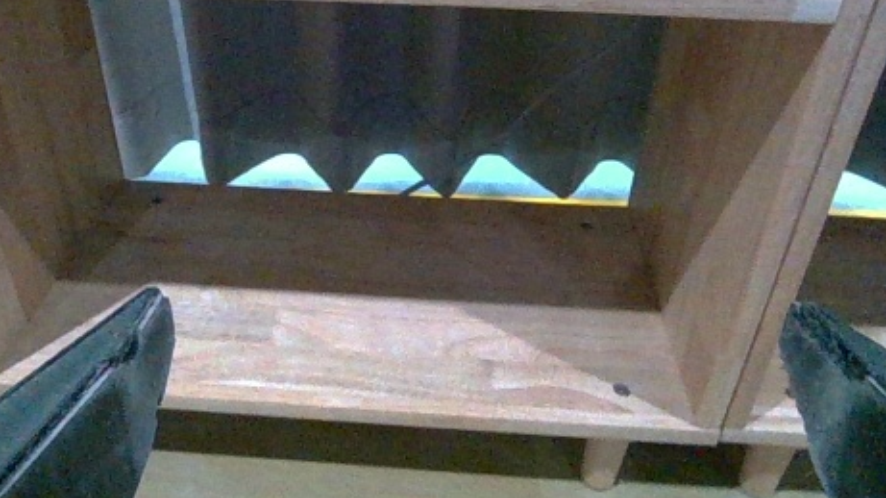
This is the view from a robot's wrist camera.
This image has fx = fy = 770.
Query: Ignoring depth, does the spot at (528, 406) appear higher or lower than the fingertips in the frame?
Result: lower
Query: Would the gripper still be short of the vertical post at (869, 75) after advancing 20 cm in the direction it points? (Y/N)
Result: Y
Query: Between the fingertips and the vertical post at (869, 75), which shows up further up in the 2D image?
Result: the vertical post at (869, 75)
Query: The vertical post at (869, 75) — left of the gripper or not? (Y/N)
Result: N
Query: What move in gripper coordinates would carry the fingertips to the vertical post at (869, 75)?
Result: 24.2 cm to the right, then 9.6 cm down, then 30.1 cm forward
